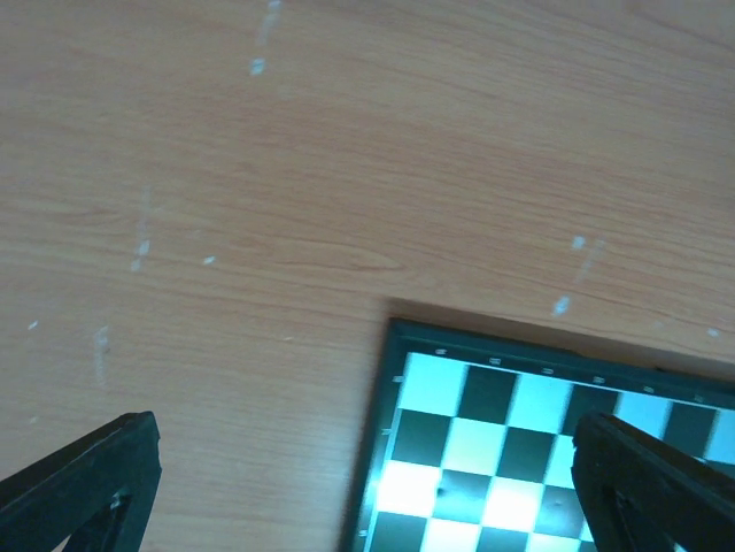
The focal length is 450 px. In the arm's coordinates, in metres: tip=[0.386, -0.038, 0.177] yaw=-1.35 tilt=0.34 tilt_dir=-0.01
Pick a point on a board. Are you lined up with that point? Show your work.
Board: at (467, 453)
Spot straight below the gripper: (343, 308)
Gap right in the picture ≈ 0.070 m
Gap up in the picture ≈ -0.082 m
Picture right, in the arm's axes = (cos(yaw), sin(yaw)) = (cos(-1.35), sin(-1.35)) = (0.219, -0.976)
Picture up, in the arm's axes = (-sin(yaw), cos(yaw)) = (0.976, 0.219)
Move = gap right × picture right + gap up × picture up = 0.070 × (0.219, -0.976) + (-0.082) × (0.976, 0.219) = (-0.065, -0.086) m
New position = tip + move = (0.386, -0.038) + (-0.065, -0.086) = (0.321, -0.124) m
Length of the move = √((-0.065)² + (-0.086)²) = 0.108 m
Lined up (within 0.02 m)? 0.108 ≥ 0.02, so no
